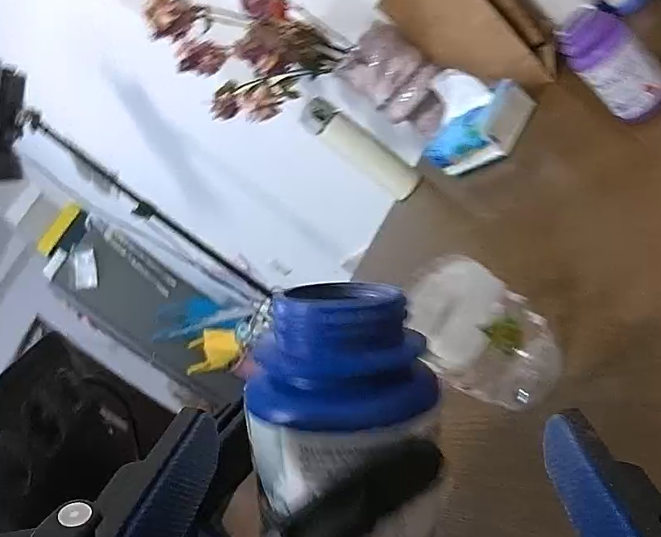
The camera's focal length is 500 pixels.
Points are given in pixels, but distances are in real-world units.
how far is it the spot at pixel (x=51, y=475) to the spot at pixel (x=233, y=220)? My estimate is 181.6 centimeters.
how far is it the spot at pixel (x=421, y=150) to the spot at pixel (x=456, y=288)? My estimate is 82.4 centimeters.
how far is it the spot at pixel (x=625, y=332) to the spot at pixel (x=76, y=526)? My estimate is 28.3 centimeters.
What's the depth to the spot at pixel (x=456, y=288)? I'd say 27.2 centimeters.
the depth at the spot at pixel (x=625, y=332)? I'd estimate 25.1 centimeters.
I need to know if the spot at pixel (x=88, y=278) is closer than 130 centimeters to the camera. No.
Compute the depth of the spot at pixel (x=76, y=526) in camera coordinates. It's about 6.9 centimeters away.
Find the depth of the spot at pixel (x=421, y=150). About 104.1 centimeters.
